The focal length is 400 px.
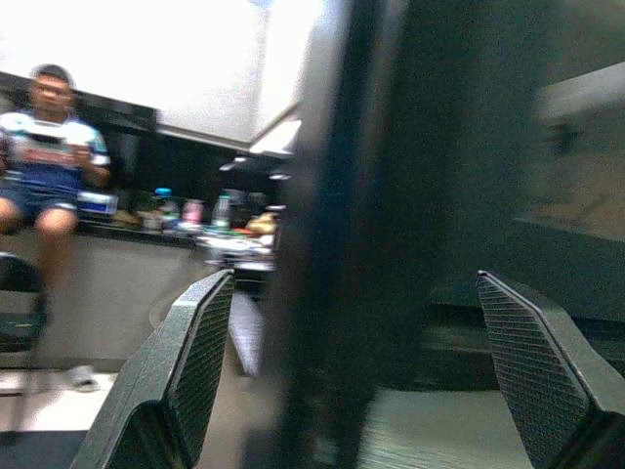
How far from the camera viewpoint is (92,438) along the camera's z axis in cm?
6.3

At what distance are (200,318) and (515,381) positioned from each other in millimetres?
71

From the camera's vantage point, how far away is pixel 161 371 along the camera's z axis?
0.070m

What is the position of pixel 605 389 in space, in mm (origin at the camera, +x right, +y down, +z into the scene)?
(50, 27, 68)

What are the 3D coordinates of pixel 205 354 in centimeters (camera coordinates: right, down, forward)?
(-2.3, 2.7, 8.5)

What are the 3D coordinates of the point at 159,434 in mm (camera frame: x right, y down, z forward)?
(-26, 35, 67)

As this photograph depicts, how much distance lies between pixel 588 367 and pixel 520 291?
0.075 ft

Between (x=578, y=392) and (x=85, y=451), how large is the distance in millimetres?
83

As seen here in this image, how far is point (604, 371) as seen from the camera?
0.071 meters

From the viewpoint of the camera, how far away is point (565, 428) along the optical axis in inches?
2.80

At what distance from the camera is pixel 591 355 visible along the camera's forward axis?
7.4 cm

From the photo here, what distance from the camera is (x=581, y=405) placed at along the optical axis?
0.067m

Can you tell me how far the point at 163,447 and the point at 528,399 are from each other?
0.073 metres

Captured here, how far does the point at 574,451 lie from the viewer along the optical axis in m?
0.071

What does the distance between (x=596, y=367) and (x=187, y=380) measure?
0.075 m

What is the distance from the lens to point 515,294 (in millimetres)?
91

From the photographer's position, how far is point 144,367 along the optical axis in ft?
0.234
